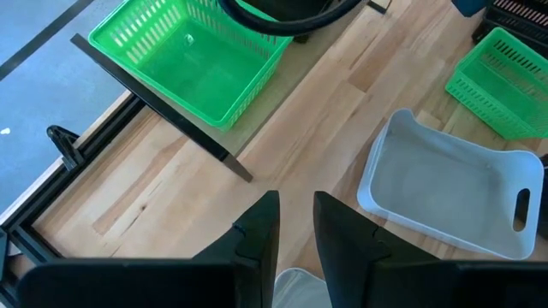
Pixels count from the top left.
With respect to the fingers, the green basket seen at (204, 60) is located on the left.
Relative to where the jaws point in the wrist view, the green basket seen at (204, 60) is 5 cm up.
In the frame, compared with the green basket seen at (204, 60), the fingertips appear lower.
